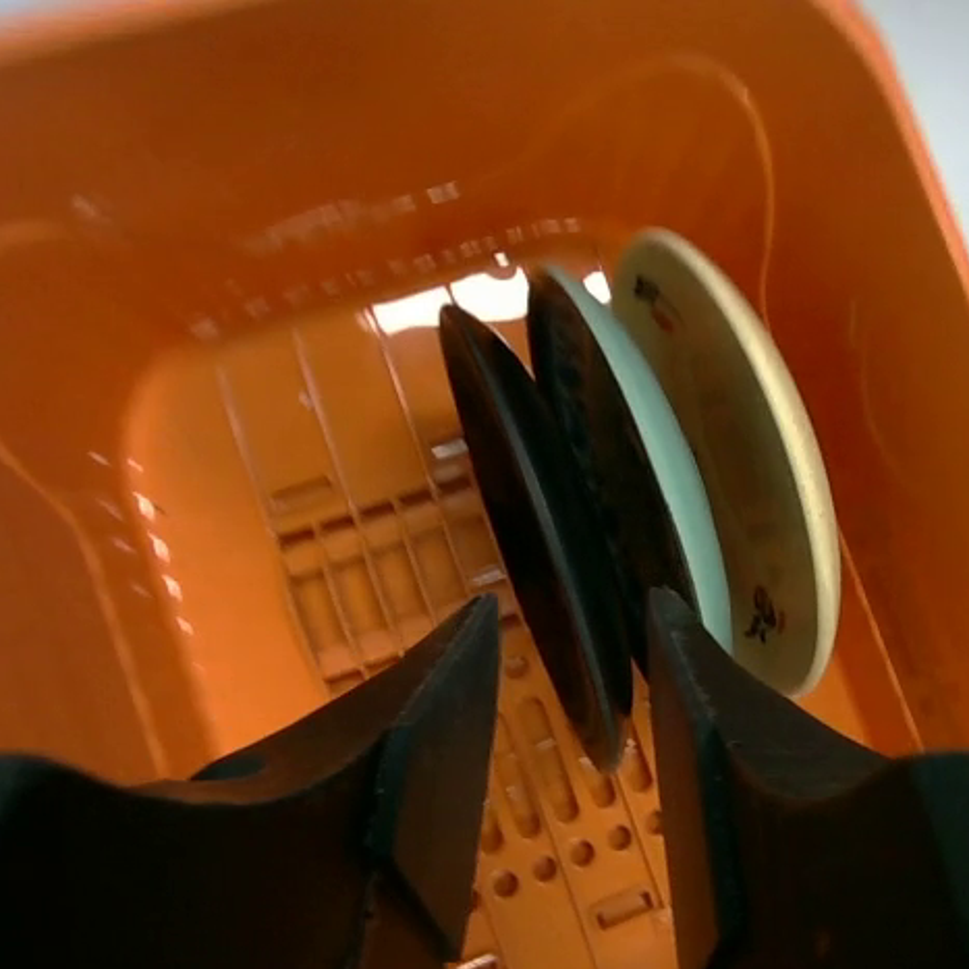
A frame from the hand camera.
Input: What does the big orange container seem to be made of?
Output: It seems to be made of plastic.
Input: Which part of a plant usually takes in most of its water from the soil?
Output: The roots
Input: How much further along its pointing direction must the tool tip go to reach the level of the spot at <123, 540>?
Output: ~94 millimetres.
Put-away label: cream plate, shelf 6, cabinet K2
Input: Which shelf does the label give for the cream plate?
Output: Shelf 6
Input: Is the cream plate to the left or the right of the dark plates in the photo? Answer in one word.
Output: Right
Input: Is the fingertip distance to the black plate at <517, 478> shorter than 100 millimetres? (yes/no)
Output: Yes.
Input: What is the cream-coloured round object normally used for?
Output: It is normally used for serving or eating food.
